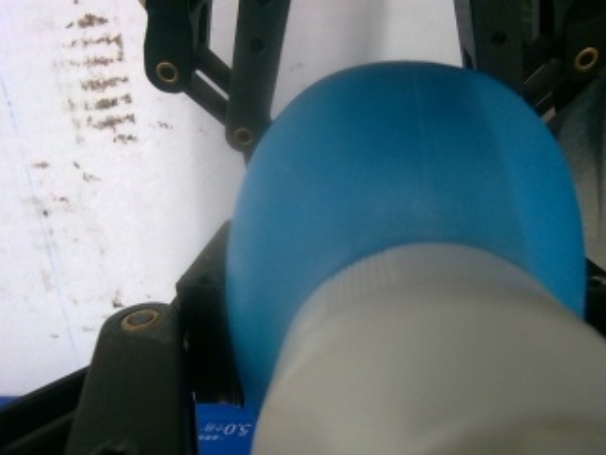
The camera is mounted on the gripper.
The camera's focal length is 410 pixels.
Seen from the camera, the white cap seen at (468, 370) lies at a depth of 2.0 in.
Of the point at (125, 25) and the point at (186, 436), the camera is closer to the point at (186, 436).
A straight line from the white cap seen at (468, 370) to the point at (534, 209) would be 1.7 in long.
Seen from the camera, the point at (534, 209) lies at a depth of 3.1 in.
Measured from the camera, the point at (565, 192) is 3.3 in away.
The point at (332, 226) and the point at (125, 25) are 8.9 in apart.
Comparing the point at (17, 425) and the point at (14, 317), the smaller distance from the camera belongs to the point at (17, 425).
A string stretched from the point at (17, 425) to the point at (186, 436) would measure 1.6 in.
